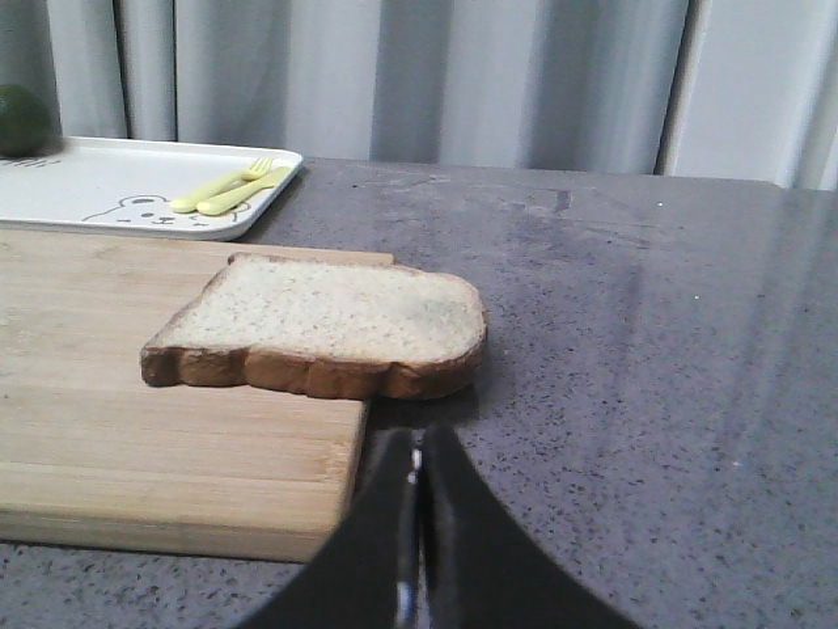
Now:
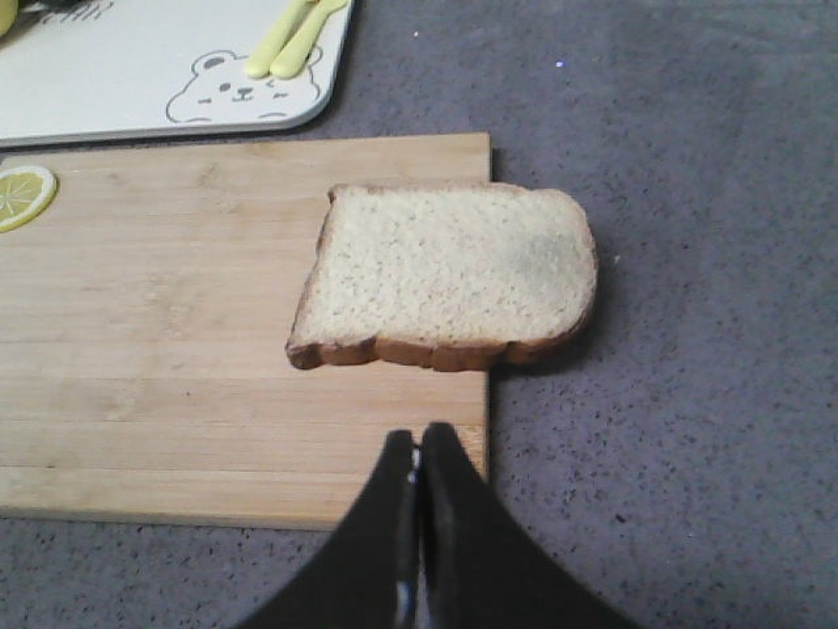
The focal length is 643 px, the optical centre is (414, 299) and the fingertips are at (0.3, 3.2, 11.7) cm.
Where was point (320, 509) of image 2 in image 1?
[131, 503]
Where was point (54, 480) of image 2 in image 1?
out of view
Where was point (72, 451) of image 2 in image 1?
out of view
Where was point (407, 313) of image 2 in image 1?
[288, 336]
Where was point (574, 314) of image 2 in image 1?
[461, 350]
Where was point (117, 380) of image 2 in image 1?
out of view
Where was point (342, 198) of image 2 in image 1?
[241, 261]
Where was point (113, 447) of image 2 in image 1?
out of view
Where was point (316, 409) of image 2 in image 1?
[158, 418]
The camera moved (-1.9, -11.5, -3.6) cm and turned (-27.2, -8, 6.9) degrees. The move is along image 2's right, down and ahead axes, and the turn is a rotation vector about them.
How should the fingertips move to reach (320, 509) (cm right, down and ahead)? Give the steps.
Same point in image 1: (131, 503)
Lens distortion: small
Without the rotation = (131, 503) rotated by (27.2, 8, -6.9) degrees = (249, 213)
Shift in y = 213 - 509 = -296 px
Pixels from centre = 213 - 299 = -86 px
Depth = (focal length * move down - pixels from centre * move ahead) / shift = (643 * (-11.5) - (-86) * (-3.6)) / (-296) = (-7394.5 - 309.6) / (-296) = -7704.1 / (-296) = 26.0 cm
Right of the camera = (x - centre x) * depth / focal length = (320 - 414) * 26.0 / 643 = -3.8 cm
Down from the camera = (y - centre y) * depth / focal length = (509 - 299) * 26.0 / 643 = 8.5 cm
From the fingertips = (right, down, depth) - fingertips = (-3.8, 8.5, 26.0) - (0.3, 3.2, 11.7) = (-4.1, 5.3, 14.3) cm
Would the fingertips close on that exact spot? no
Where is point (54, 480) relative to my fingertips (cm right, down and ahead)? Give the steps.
Same point in image 1: out of view, so can't triangulate
Depth: about 28.5 cm
Right of the camera: about -15.8 cm
Down from the camera: about 7.9 cm
From the fingertips = (right, down, depth) - fingertips = (-15.8, 7.9, 28.5) - (0.3, 3.2, 11.7) = (-16.1, 4.7, 16.8) cm
Would the fingertips close on that exact spot? no
